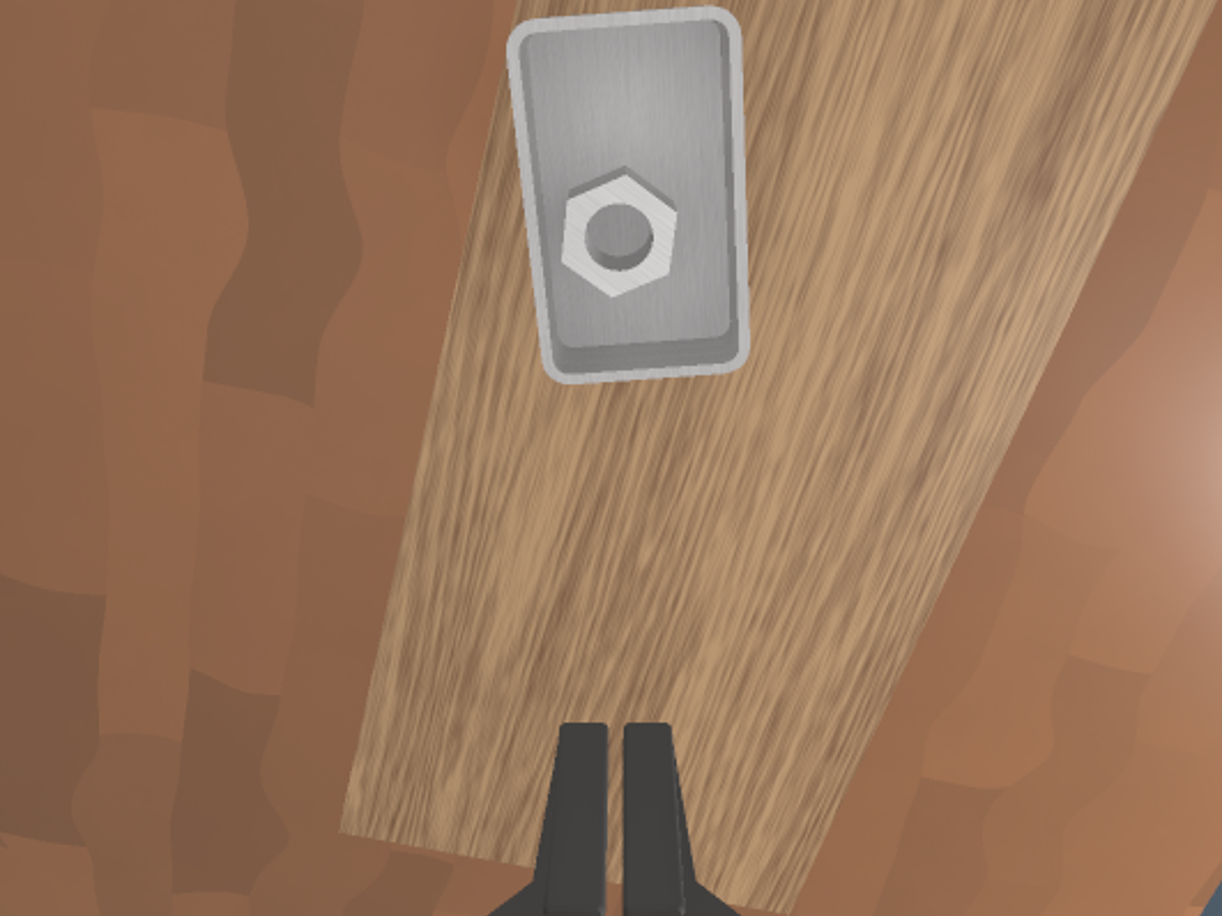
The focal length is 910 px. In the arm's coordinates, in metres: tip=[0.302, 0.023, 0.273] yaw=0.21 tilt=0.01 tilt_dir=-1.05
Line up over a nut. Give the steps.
Nut: pixel (620, 265)
Going straight down, the gripper lands at: (617, 325)
Offset right in the image ≈ 0.001 m
Offset up in the image ≈ 0.027 m
Image right, in the arm's axes = (cos(yaw), sin(yaw)) = (cos(0.21), sin(0.21)) = (0.978, 0.208)
Image up, in the arm's axes = (-sin(yaw), cos(yaw)) = (-0.208, 0.978)
Move = offset right · image right + offset up · image up = 0.001 · (0.978, 0.208) + 0.027 · (-0.208, 0.978) = (-0.005, 0.027) m
Goal = tip + move = (0.302, 0.023) + (-0.005, 0.027) = (0.297, 0.050) m
Distance to move = √((-0.005)² + 0.027²) = 0.027 m
Lined up to begin with (within 0.02 m)? 0.027 ≥ 0.02, so no
